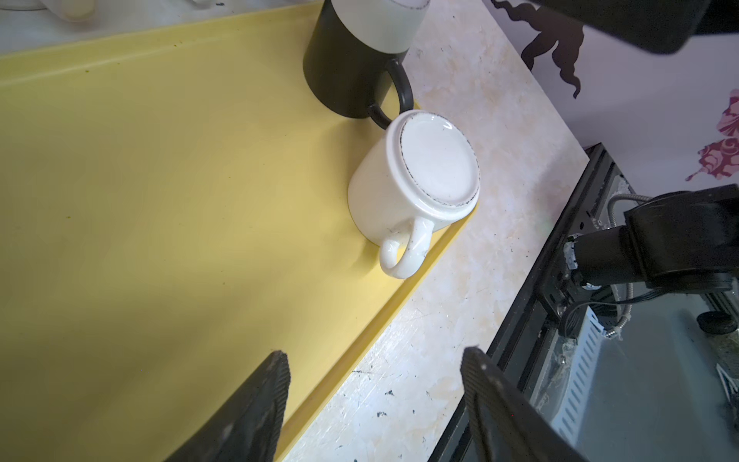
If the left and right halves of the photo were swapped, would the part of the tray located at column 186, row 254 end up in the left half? No.
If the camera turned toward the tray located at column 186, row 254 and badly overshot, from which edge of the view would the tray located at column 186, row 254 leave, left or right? Right.
